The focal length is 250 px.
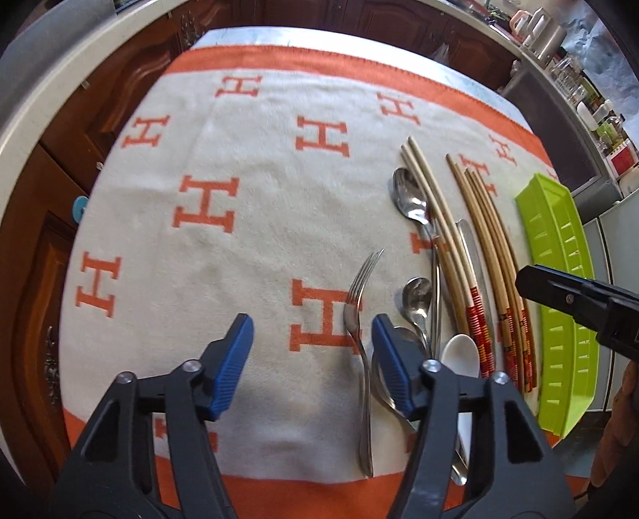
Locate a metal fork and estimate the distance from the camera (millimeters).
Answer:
(352, 318), 150 millimeters

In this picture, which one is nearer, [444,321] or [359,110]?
[444,321]

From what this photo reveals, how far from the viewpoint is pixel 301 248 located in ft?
0.53

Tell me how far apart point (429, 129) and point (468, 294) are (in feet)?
0.59

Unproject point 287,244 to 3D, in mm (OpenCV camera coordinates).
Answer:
(-16, -4, 160)

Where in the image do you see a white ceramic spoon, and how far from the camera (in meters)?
(461,355), 0.142 meters

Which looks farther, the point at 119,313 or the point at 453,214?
the point at 453,214

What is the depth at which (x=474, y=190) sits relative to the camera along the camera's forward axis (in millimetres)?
200

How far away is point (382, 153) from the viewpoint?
0.20m

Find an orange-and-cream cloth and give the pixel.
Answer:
(248, 152)

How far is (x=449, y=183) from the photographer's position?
0.20m

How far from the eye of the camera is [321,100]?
213mm

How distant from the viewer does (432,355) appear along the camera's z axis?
0.481 ft

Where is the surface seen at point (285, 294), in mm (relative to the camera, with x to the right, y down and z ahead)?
(-17, 26, 149)

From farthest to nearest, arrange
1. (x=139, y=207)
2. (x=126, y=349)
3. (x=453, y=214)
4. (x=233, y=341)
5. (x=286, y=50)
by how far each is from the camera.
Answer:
(x=286, y=50) → (x=453, y=214) → (x=139, y=207) → (x=126, y=349) → (x=233, y=341)

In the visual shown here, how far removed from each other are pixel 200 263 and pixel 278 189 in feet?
0.25

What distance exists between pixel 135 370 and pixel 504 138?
49.8cm

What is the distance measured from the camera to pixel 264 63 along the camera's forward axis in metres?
0.23

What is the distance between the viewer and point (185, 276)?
143mm

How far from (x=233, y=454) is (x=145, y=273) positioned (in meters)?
0.13
